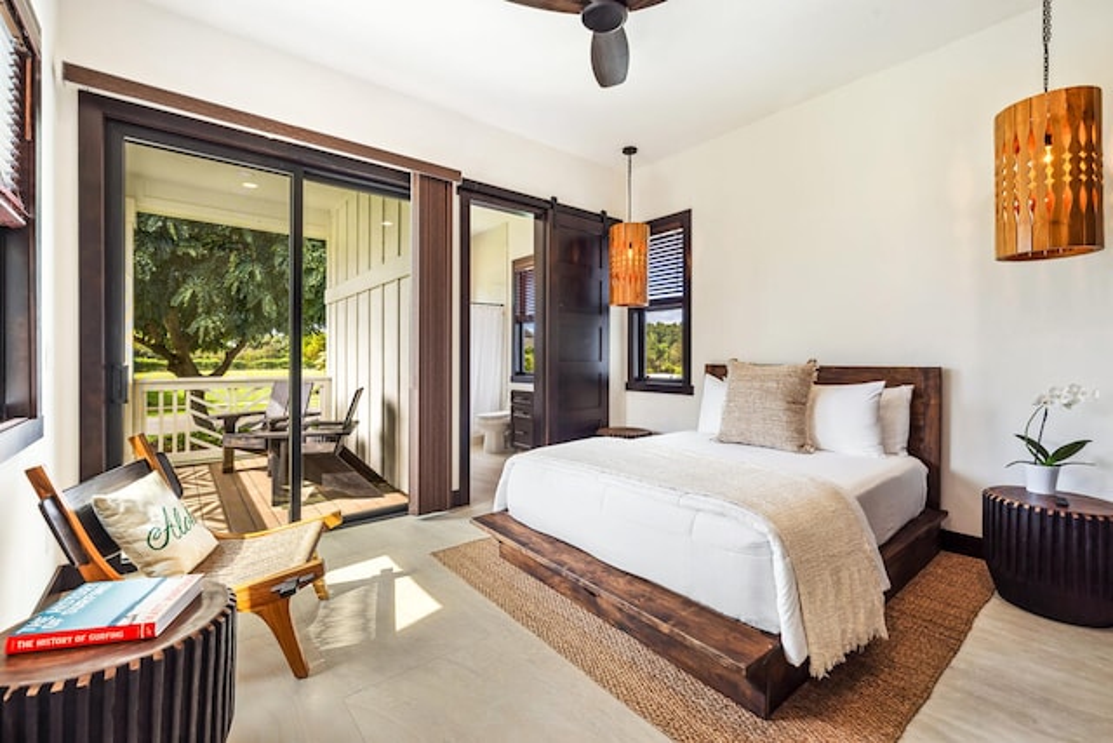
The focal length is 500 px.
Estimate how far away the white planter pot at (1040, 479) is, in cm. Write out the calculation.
Opposite edges: (1025, 479), (1058, 479)
True size ≈ 16.1 cm
Apparent size = 1058 - 1025 = 33 px
Depth = focal length · true size / apparent size = 500 · 16.1 / 33 = 243.9 cm
